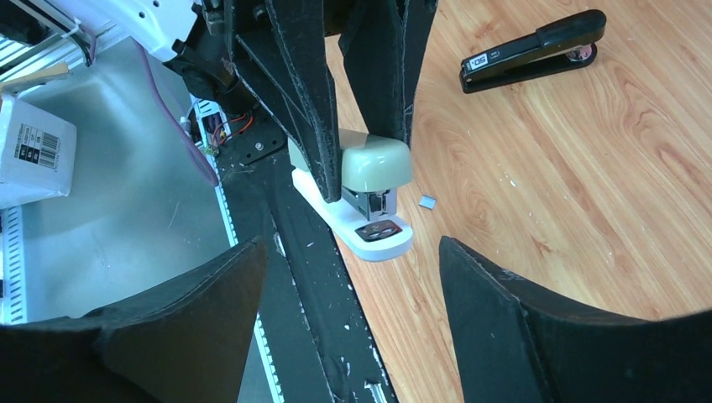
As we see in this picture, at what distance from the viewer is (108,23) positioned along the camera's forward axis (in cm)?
63.9

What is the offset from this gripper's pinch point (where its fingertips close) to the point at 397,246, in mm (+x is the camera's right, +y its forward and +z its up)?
(26, 8, -2)

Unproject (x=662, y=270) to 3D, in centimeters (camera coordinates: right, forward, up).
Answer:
(29.9, 34.3, -6.9)

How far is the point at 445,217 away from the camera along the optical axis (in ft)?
1.346

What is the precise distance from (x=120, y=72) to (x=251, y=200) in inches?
14.53

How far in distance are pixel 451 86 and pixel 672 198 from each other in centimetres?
25.9

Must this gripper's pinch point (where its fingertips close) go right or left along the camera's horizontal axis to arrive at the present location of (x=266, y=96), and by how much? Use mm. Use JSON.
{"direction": "left", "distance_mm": 33}

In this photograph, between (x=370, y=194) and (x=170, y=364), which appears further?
(x=370, y=194)

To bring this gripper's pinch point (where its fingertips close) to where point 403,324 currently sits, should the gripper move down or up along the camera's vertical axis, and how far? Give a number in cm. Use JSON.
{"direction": "down", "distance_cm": 11.8}

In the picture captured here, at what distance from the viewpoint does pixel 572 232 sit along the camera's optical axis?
372 mm

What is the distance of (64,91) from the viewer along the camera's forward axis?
0.634 meters

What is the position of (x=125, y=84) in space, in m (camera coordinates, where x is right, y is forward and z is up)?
(-0.381, 0.600, 0.194)

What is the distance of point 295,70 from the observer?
0.120 meters

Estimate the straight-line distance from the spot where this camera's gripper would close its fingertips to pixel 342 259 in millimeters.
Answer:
286

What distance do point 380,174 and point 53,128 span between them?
0.634m

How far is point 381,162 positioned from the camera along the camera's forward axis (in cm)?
14.0

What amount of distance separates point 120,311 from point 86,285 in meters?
0.563

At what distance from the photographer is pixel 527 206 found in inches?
15.37

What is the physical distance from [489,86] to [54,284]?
0.665m

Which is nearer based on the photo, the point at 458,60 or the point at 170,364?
the point at 170,364

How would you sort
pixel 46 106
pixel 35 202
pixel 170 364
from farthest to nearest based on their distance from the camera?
pixel 46 106
pixel 35 202
pixel 170 364

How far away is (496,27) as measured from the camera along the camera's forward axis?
458mm

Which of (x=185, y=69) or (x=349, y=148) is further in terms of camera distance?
(x=185, y=69)

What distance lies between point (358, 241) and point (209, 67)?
1.070 ft

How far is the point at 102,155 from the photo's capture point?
0.570 m

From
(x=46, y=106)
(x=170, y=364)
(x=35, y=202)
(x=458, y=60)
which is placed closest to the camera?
(x=170, y=364)

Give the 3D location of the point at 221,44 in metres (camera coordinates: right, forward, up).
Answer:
(-0.145, 0.396, 0.171)
